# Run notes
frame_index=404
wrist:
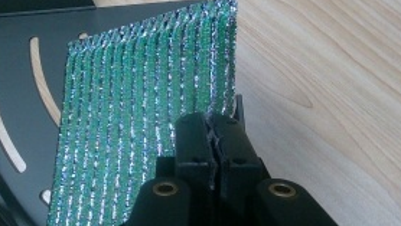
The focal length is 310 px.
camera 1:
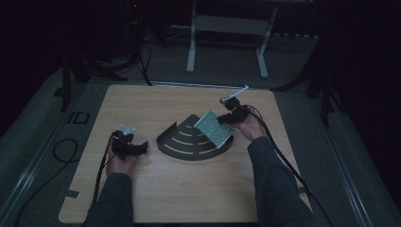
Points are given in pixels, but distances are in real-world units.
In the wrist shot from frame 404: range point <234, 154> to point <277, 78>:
159 millimeters
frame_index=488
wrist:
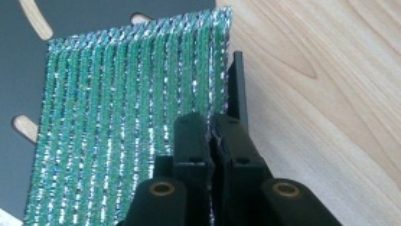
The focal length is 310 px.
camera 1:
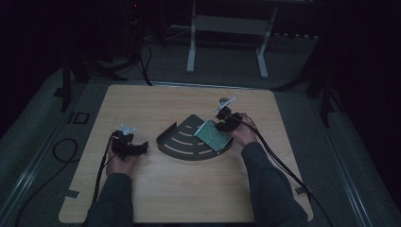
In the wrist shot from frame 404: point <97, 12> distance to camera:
250 millimeters
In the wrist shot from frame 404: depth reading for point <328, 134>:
216 millimeters
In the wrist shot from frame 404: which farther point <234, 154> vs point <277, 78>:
Point <277, 78>
